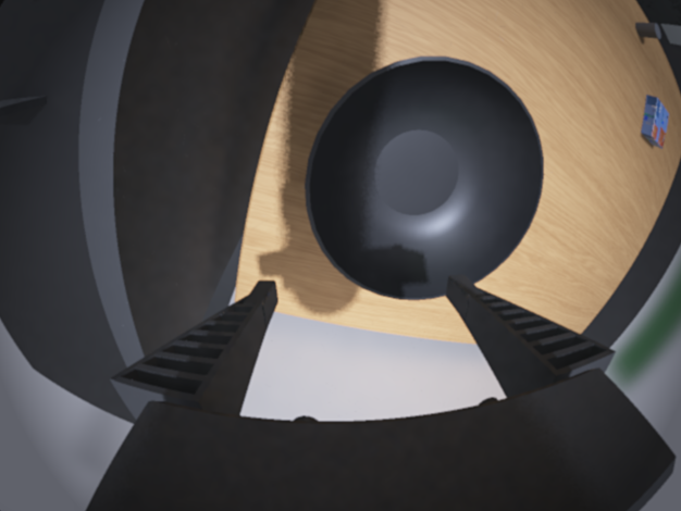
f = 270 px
the surface at (487, 181) depth estimate = 21.1 cm.
farther-by the surface at (615, 137) vs the surface at (412, 11) = 4.7 cm.
viewer distance to the bowl located at (423, 177) = 22.1 cm.
estimated depth of the surface at (545, 251) = 28.2 cm.
estimated depth of the surface at (169, 166) = 10.9 cm.
camera-to-surface at (596, 149) distance = 20.4 cm.
the surface at (238, 282) depth from viewpoint = 27.3 cm.
